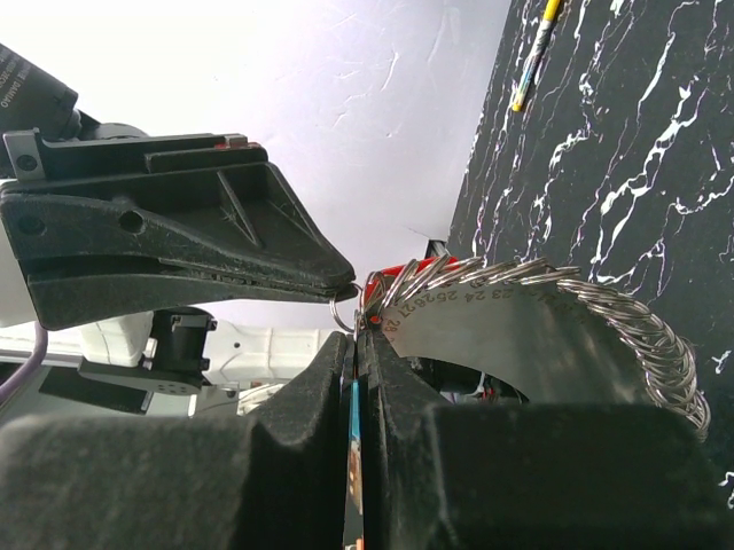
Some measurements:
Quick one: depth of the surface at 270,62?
65.9 centimeters

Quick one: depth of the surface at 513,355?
16.9 centimeters

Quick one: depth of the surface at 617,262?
36.0 centimeters

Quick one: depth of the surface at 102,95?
65.7 centimeters

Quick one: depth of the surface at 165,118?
68.1 centimeters

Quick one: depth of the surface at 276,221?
18.2 centimeters

